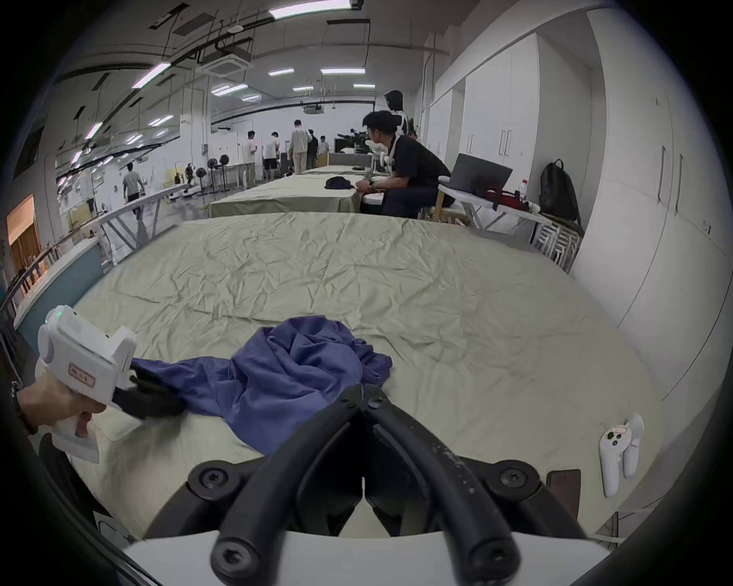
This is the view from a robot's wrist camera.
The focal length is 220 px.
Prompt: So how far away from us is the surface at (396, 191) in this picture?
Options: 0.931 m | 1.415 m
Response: 1.415 m

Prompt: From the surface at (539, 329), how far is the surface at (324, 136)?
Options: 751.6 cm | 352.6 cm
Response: 751.6 cm

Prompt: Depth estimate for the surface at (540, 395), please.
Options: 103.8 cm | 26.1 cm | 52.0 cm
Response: 26.1 cm

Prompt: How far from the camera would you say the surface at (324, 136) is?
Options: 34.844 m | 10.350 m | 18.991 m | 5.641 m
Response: 5.641 m

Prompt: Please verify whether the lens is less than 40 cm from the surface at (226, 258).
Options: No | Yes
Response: No

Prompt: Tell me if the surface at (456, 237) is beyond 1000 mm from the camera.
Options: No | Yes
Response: No

